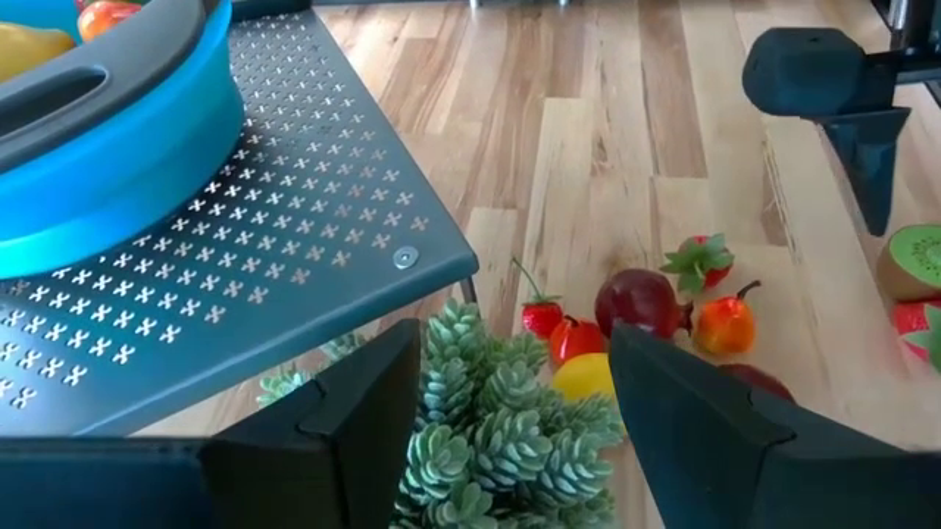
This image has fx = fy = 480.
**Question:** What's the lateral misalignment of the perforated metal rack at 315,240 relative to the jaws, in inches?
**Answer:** Left: 2.9 inches.

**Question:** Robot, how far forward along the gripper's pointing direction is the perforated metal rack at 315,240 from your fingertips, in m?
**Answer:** 0.085 meters.

